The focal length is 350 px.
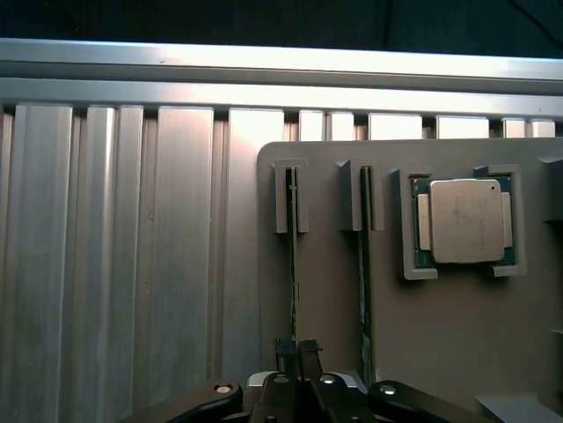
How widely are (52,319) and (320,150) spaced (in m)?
0.173

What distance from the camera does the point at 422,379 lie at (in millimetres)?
184

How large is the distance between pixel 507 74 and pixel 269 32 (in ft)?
3.282

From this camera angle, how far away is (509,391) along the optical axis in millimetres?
187

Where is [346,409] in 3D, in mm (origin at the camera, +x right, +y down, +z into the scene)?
(15, 46, 81)

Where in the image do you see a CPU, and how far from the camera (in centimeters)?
(463,220), 17.5 centimeters

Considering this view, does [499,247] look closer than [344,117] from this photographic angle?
Yes

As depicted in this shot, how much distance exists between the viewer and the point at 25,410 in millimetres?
184

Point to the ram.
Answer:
(294, 263)

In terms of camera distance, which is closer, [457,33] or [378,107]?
[378,107]

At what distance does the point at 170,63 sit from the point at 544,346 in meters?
0.262

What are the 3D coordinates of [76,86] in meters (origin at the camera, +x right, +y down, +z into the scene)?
(-0.115, -0.073, 0.194)

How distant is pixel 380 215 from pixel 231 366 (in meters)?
0.113

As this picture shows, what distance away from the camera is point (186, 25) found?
105.1 centimetres

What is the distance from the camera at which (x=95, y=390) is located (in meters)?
0.186

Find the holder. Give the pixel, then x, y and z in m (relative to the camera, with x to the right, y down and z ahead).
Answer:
(334, 309), at (0.029, 0.050, 0.185)

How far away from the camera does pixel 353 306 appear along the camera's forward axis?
185mm

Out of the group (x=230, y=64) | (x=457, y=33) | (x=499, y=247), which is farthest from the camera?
(x=457, y=33)

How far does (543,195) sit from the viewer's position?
0.192 meters

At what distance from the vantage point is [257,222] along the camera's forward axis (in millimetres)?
191
